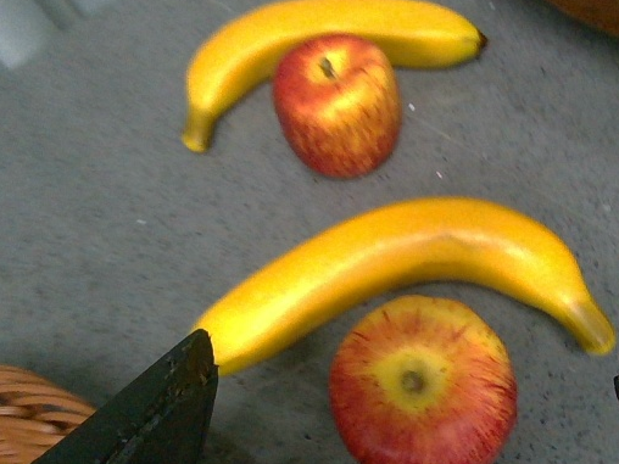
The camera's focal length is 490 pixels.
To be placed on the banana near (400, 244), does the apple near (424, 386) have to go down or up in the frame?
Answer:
Up
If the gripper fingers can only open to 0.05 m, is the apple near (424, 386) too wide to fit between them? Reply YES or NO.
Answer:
YES
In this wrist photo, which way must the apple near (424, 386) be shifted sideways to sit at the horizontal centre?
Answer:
Left
